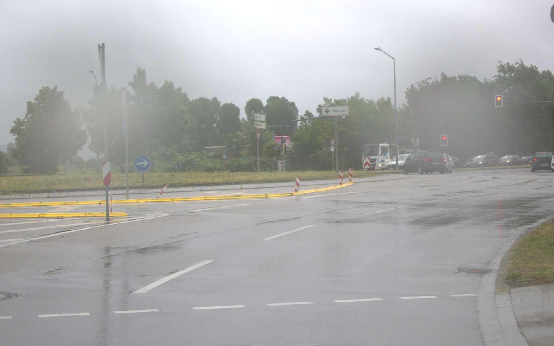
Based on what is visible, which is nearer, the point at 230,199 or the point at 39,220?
the point at 39,220

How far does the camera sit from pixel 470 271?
1252cm

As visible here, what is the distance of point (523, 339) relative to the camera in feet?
26.6

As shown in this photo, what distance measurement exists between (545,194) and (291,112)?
122 ft

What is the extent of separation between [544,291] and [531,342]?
9.07ft

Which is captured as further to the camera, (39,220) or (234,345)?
(39,220)

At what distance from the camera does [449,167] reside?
66341 mm

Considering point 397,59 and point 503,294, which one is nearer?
point 503,294

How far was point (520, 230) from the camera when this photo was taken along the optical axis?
57.1ft

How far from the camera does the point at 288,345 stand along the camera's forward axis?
308 inches

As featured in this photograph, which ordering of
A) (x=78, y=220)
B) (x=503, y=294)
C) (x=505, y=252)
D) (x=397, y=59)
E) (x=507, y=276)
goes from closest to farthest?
(x=503, y=294)
(x=507, y=276)
(x=505, y=252)
(x=78, y=220)
(x=397, y=59)

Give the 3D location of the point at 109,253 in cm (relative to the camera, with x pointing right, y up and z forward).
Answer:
(-351, -177, 2096)

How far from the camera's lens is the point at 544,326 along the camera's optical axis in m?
8.47

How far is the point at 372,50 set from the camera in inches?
1774

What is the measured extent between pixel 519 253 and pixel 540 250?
0.35 m

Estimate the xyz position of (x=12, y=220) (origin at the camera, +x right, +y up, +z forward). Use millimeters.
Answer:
(-5562, -1080, 20921)

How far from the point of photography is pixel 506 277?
455 inches

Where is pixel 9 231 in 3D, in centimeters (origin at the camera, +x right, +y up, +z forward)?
(-486, -113, 1810)

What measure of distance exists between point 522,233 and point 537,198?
8.56 m

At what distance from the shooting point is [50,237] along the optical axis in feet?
55.8

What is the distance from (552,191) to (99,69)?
13834 millimetres

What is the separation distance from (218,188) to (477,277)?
21.6m

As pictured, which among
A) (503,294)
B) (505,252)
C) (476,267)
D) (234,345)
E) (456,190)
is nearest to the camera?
(234,345)
